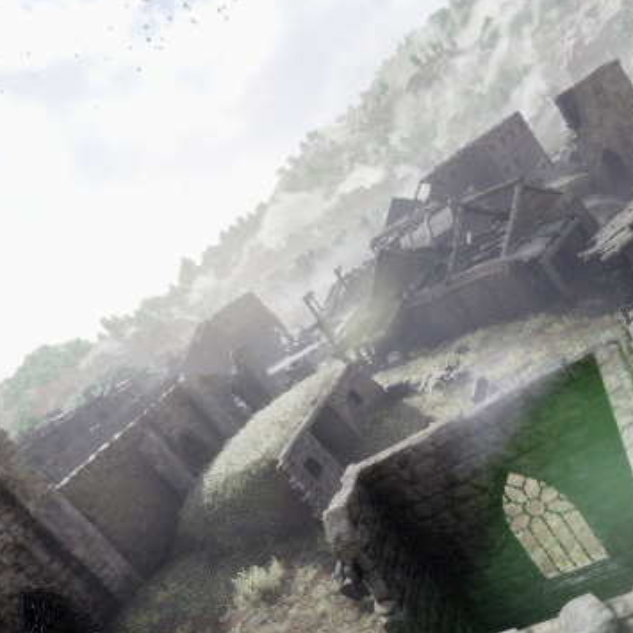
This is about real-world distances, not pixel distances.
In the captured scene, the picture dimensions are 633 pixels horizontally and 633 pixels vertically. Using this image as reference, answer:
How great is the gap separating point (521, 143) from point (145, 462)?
5347 cm

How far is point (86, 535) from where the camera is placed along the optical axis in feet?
75.4

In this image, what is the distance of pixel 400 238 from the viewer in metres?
55.3

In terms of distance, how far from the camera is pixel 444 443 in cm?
1060

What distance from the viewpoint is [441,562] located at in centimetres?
1162

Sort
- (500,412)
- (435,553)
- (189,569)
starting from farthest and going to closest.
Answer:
(189,569) > (435,553) > (500,412)

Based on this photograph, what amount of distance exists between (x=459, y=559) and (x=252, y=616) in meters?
9.31

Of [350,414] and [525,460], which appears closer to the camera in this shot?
[525,460]

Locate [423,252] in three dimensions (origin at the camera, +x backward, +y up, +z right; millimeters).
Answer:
(-43255, 4839, 8305)

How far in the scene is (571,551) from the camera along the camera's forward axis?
523 inches

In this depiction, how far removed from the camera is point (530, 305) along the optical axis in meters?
30.2

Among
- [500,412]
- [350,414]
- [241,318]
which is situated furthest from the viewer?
[241,318]

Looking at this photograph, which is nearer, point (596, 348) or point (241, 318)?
point (596, 348)

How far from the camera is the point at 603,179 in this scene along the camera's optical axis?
157 ft

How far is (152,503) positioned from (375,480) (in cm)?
1764

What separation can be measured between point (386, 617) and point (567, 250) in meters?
28.3

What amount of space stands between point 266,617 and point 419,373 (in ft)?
54.9

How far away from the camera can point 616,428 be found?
9.43 m

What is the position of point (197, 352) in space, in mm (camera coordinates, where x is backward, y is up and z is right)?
(-82353, -5176, -15772)

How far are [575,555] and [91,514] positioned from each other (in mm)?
18722

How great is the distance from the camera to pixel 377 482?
11418 mm

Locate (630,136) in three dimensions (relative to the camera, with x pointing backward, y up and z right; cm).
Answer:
(-4585, 1542, 2677)
